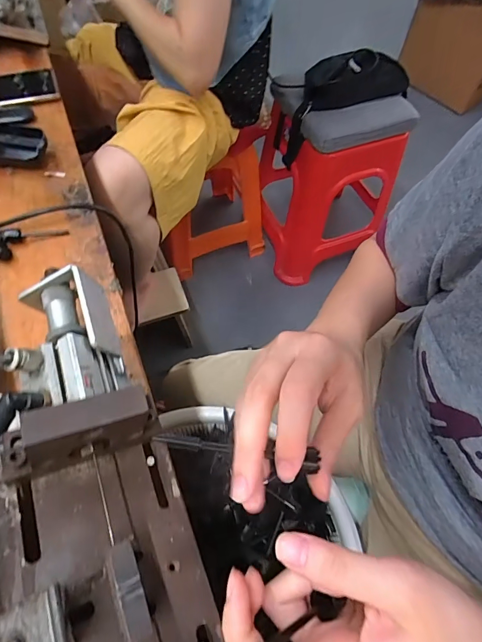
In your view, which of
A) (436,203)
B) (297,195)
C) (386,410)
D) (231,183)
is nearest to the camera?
(436,203)

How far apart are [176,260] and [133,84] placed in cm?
47.1

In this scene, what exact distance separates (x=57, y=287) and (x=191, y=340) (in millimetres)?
850

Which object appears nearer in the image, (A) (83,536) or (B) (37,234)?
(A) (83,536)

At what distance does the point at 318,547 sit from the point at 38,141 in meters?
0.518

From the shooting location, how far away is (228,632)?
0.547ft

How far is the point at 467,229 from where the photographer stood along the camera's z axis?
240 millimetres

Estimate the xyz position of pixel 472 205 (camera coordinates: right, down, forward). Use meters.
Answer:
(0.144, -0.072, 0.233)

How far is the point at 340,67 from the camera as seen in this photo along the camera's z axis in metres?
0.841

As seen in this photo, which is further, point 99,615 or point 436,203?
point 436,203

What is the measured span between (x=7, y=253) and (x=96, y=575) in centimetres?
31.8

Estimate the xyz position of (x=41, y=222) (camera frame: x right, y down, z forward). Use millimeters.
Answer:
(-223, -111, 420)

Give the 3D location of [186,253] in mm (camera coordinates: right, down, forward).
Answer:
(-170, -210, 1172)

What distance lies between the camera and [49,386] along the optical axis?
244 millimetres

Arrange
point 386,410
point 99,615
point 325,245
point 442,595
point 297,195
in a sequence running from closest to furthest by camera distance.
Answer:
point 442,595 < point 99,615 < point 386,410 < point 297,195 < point 325,245

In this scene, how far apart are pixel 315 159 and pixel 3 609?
37.83 inches

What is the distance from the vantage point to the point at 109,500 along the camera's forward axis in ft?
0.884

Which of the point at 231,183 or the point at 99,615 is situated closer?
the point at 99,615

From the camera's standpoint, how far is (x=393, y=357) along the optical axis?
430 millimetres

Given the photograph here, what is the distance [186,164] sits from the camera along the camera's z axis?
702 mm

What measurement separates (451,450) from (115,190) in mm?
556

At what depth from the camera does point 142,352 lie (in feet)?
3.529

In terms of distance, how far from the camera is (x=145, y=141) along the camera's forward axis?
64.4cm
